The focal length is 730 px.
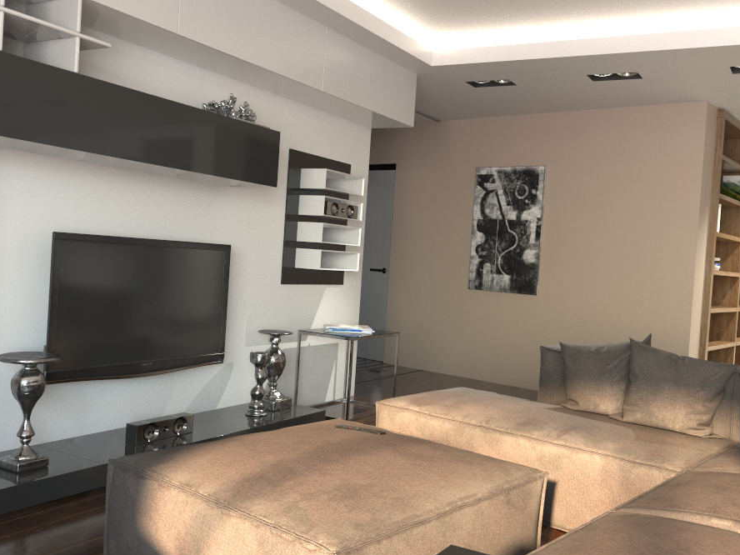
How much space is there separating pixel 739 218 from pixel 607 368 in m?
3.93

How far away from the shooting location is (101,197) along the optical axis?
12.5 feet

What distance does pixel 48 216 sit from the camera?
3.59 meters

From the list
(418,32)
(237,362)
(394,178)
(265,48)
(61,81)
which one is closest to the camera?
(61,81)

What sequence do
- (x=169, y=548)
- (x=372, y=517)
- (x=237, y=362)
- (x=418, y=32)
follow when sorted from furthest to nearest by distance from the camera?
(x=418, y=32) → (x=237, y=362) → (x=169, y=548) → (x=372, y=517)

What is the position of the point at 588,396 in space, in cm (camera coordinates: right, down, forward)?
(104, 56, 339)

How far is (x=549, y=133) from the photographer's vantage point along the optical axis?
645cm

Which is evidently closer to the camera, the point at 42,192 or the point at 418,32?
the point at 42,192

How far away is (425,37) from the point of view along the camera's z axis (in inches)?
207

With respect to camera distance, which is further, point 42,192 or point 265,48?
point 265,48

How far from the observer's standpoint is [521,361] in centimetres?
659

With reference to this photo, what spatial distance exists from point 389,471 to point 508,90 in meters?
4.20

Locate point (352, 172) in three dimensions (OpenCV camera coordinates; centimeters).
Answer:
(-13, -79, 558)

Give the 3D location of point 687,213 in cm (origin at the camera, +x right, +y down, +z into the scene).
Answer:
(251, -51, 559)

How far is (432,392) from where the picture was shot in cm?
383

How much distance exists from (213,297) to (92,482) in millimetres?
1292

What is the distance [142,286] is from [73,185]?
23.0 inches

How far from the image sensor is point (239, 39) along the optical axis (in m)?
3.98

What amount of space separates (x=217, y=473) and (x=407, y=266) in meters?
5.37

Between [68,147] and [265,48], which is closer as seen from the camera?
[68,147]

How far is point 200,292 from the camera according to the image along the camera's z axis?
422cm

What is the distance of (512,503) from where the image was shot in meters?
2.35

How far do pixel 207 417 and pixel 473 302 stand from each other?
10.8 ft
